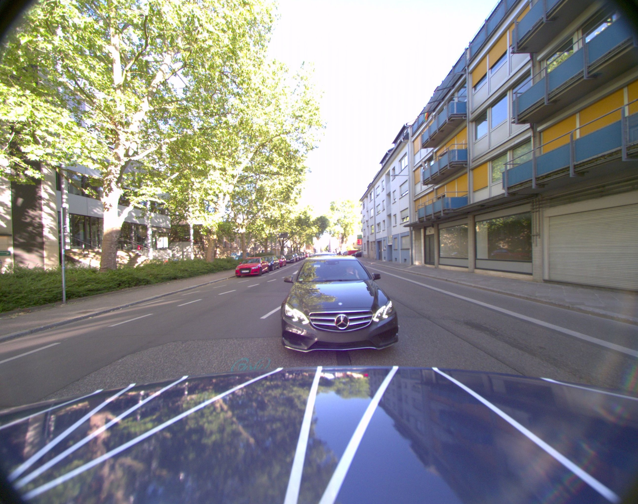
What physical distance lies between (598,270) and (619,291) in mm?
793

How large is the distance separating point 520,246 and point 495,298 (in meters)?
12.7

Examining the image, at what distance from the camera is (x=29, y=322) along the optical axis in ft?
19.9

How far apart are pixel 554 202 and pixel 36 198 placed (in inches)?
1020

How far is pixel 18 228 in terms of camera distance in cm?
1234

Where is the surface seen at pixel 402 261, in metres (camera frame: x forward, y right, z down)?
(24.42, 8.97, 0.79)

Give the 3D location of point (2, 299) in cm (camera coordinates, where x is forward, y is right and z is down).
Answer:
(637, -903, 129)

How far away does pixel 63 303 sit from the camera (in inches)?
292

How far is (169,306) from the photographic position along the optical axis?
7.95 metres

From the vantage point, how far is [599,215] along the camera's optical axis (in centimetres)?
706

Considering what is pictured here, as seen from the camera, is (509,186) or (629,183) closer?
(629,183)

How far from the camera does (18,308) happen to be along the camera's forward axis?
6.52 metres

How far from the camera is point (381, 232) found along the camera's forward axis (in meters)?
33.3

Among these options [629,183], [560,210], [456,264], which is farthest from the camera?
[456,264]

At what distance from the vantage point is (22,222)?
1255 centimetres

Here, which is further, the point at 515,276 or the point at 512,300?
the point at 515,276

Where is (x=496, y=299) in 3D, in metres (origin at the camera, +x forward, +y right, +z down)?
(7.72, 6.06, 1.54)

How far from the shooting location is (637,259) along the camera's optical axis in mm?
6230

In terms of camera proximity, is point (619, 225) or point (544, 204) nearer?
point (619, 225)

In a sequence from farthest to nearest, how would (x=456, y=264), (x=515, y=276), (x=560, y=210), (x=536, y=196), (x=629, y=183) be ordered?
(x=456, y=264)
(x=515, y=276)
(x=536, y=196)
(x=560, y=210)
(x=629, y=183)

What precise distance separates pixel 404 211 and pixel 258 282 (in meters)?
17.5

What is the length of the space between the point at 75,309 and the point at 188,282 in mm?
6361

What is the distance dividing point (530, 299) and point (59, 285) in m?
16.0
